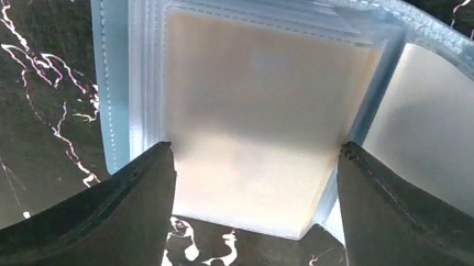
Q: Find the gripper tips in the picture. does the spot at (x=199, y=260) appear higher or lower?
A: lower
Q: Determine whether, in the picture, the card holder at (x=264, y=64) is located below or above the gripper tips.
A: above
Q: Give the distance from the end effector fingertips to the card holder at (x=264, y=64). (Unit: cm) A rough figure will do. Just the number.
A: 3
